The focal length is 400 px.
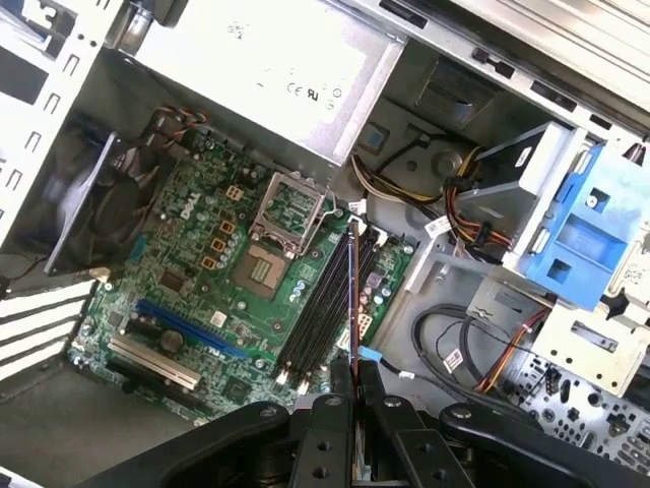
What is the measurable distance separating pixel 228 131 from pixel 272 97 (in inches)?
5.43

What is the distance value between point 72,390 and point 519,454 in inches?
14.74

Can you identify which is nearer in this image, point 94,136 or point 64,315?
point 94,136

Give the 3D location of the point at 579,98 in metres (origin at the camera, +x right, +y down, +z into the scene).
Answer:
(0.136, -0.081, 0.213)

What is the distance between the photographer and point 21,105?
35.9 cm

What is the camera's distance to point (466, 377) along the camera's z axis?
0.382 m

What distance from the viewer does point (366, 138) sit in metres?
0.372

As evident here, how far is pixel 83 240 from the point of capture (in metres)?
0.250

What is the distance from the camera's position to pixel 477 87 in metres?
0.222

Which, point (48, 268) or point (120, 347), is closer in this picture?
point (48, 268)

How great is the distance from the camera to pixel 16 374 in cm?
31.5

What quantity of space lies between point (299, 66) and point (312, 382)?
10.76 inches

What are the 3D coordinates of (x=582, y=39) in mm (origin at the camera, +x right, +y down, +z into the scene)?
(175, -142, 270)

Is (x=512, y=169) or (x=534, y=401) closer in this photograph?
(x=512, y=169)

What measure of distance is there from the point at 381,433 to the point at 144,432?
310 millimetres

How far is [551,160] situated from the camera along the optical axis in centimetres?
22.3

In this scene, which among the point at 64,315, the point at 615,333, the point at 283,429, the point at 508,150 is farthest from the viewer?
the point at 64,315

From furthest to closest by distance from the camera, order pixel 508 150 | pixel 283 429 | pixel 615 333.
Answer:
pixel 508 150 → pixel 615 333 → pixel 283 429

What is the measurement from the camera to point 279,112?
0.726ft

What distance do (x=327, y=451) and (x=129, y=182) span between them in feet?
0.786

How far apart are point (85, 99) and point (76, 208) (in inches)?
2.36

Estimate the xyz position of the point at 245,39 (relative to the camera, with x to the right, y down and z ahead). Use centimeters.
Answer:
(-4.4, -11.5, 21.9)

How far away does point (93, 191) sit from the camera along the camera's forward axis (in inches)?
9.34
